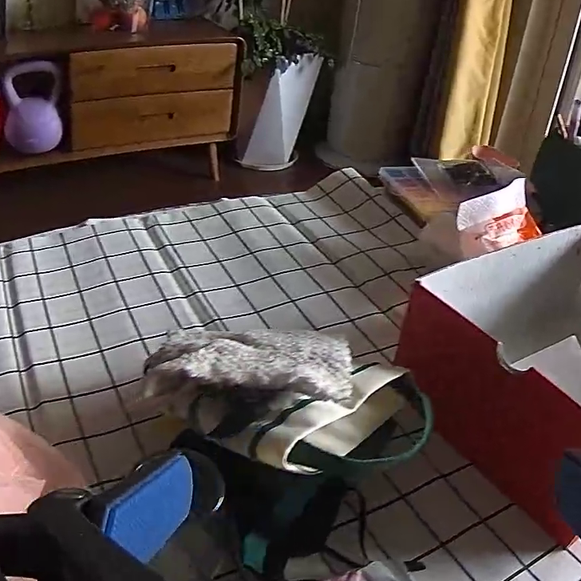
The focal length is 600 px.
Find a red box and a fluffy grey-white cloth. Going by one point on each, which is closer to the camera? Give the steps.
Red box: at (498, 393), depth ~ 39.4 cm
Fluffy grey-white cloth: at (258, 367), depth ~ 32.7 cm
Comparison: 32.7 < 39.4
Closer: fluffy grey-white cloth
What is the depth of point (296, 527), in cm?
34.4
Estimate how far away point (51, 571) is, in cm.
7.5
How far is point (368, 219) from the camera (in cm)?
70.1
